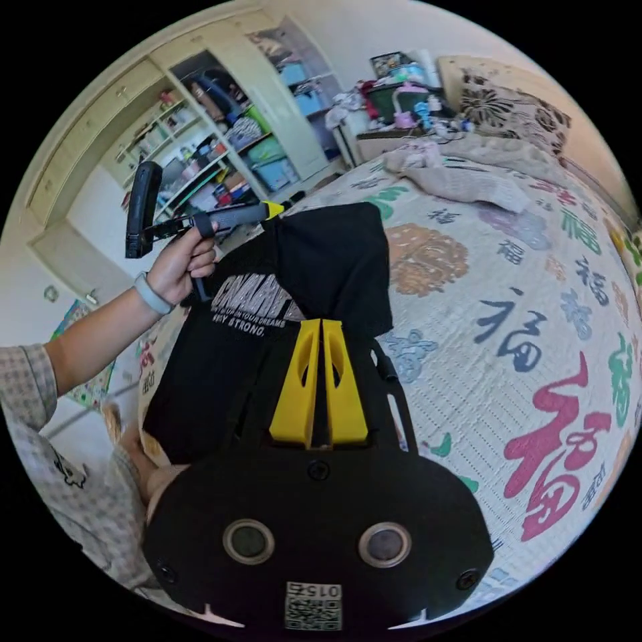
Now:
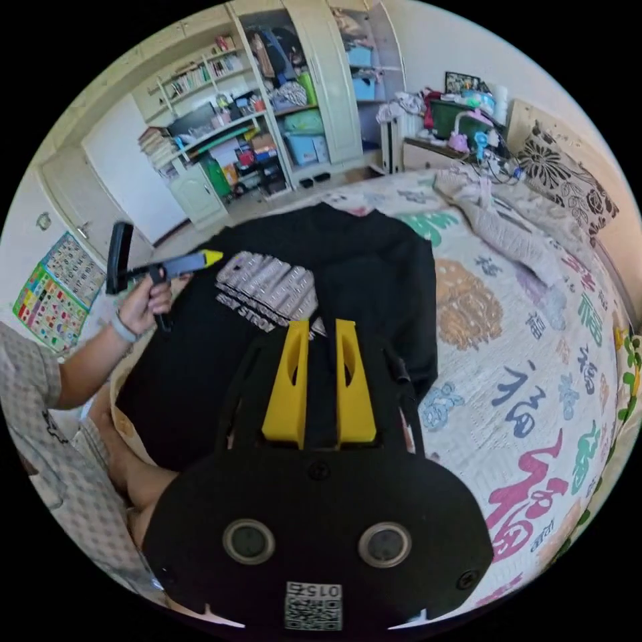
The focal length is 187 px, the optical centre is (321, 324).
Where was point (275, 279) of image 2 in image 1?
[254, 289]
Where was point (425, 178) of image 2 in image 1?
[377, 164]
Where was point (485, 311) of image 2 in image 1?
[446, 256]
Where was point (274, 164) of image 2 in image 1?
[251, 197]
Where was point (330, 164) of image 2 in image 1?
[302, 181]
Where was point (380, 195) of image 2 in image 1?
[335, 194]
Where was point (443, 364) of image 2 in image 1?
[404, 315]
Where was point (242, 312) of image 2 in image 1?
[231, 323]
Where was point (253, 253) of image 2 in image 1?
[237, 275]
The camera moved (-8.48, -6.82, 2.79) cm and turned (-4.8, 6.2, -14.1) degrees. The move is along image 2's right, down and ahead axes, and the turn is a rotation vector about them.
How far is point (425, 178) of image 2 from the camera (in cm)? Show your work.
Match in image 1: (377, 164)
Lens distortion: too large to triangulate
Estimated depth ≈ 55.9 cm
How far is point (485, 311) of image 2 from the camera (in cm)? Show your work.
Match in image 1: (446, 256)
Lens distortion: too large to triangulate
Estimated depth ≈ 26.6 cm
